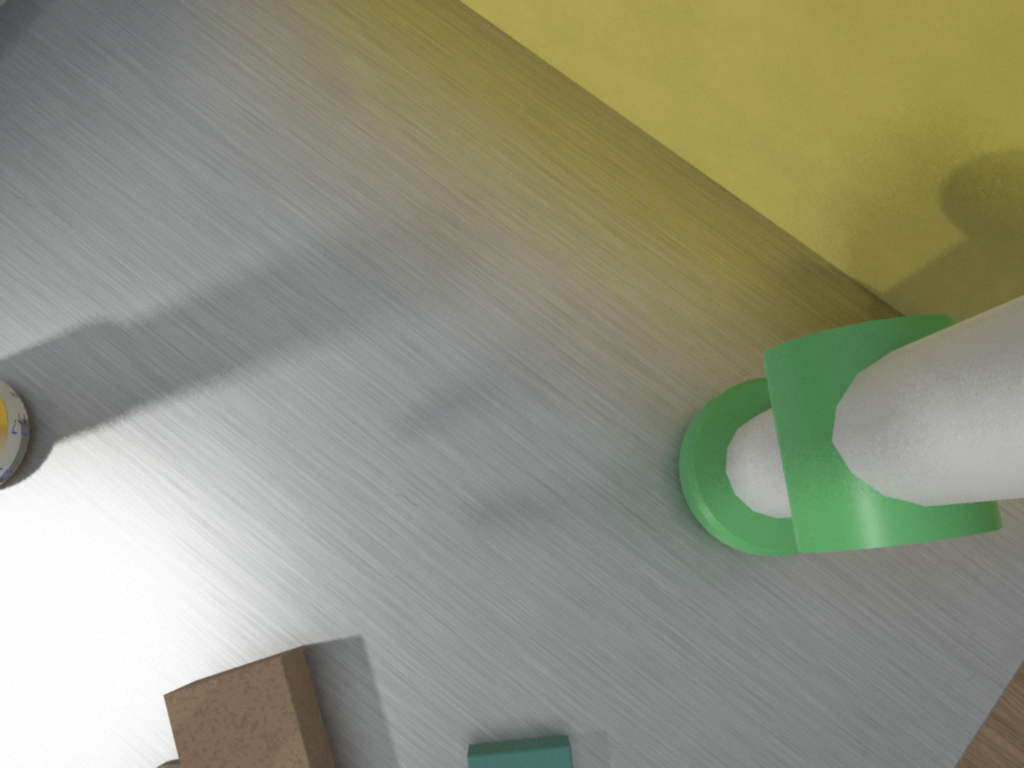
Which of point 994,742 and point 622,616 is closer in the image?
point 622,616

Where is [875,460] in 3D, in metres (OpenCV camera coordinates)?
(0.144, 0.030, 0.364)

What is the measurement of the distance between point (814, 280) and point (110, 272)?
1.596 feet

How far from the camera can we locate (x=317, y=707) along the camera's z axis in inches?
22.91

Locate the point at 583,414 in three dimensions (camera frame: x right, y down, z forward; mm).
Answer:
(48, 21, 618)

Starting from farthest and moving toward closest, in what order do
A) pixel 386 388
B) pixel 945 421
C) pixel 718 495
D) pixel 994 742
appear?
pixel 994 742, pixel 386 388, pixel 718 495, pixel 945 421

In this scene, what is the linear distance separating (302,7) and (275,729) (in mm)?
493

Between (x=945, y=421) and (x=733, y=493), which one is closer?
(x=945, y=421)

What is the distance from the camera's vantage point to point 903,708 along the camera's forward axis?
1.925 feet

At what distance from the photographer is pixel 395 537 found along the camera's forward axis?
604 millimetres

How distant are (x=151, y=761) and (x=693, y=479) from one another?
386mm

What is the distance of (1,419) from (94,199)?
0.545 ft

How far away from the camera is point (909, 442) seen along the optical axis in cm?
33.6

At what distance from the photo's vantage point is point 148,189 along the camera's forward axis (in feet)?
2.113

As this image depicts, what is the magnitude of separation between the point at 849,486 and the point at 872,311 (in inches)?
11.04

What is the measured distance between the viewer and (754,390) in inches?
23.05

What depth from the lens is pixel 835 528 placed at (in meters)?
0.393

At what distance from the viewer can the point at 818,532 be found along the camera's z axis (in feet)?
1.313

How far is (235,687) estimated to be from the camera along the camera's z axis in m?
0.535

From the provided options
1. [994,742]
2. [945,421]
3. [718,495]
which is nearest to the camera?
[945,421]

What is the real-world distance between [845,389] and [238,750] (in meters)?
0.391

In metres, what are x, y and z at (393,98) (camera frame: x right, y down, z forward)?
(-0.085, -0.204, 0.656)

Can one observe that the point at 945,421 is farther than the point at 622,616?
No
